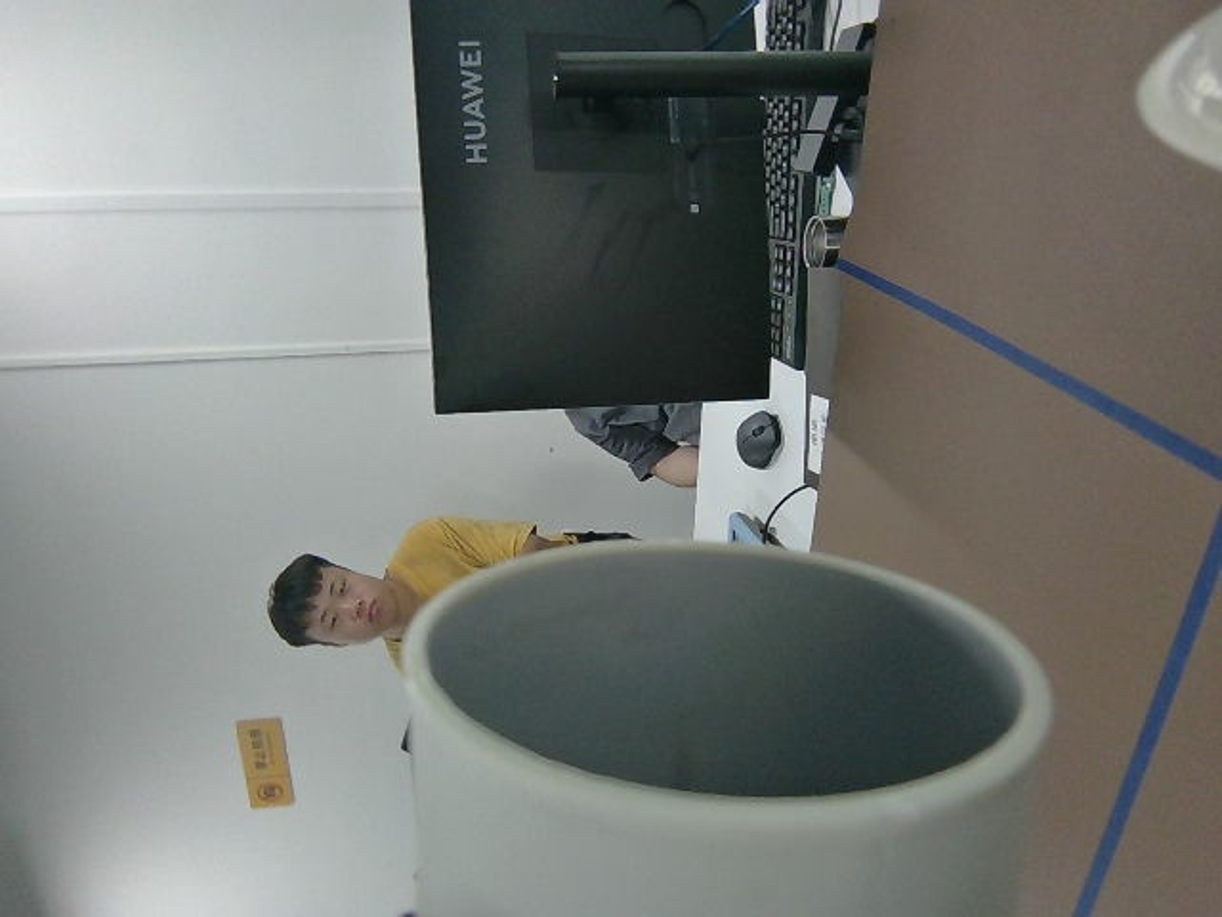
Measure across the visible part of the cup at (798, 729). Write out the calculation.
True span ≈ 8.6 cm
Opposite edges: (413, 729), (1047, 729)
Span in the image = 1047 - 413 = 634 px
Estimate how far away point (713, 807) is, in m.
0.089
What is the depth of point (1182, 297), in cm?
40.7
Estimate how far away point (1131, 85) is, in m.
0.429
